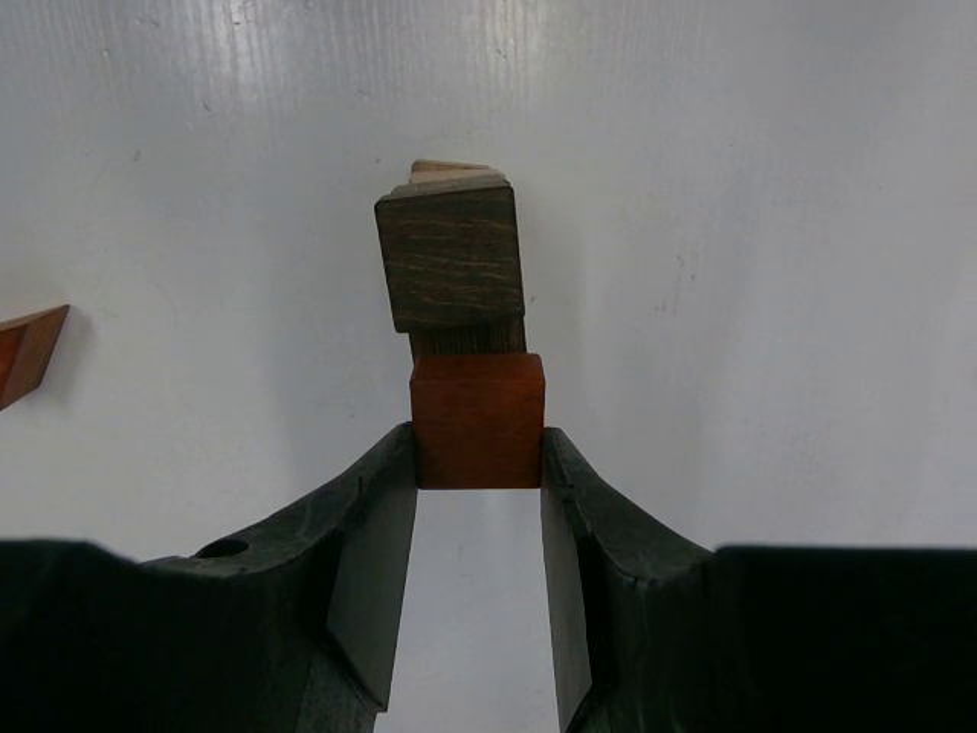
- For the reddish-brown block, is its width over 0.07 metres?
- No.
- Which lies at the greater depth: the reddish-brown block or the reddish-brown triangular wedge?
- The reddish-brown triangular wedge.
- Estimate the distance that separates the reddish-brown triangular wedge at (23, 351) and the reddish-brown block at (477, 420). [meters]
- 0.197 metres.
